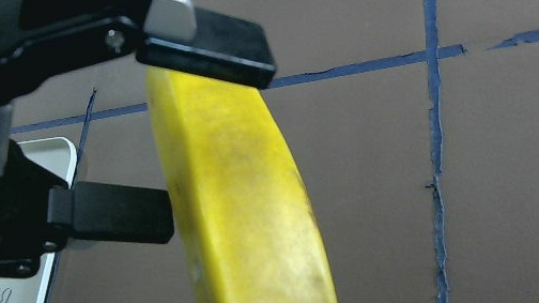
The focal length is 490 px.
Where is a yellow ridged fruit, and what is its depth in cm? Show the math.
Position in the image: (256, 254)
Opposite edges: (185, 250), (316, 221)
Apparent span = √((316 - 185)² + (250 - 221)²) = 134 px
Real span ≈ 3.9 cm
Distance = focal length × real span / apparent span = 490 × 3.9 / 134 = 14.3 cm
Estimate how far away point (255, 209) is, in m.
0.139
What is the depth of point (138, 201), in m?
0.207
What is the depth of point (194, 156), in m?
0.147
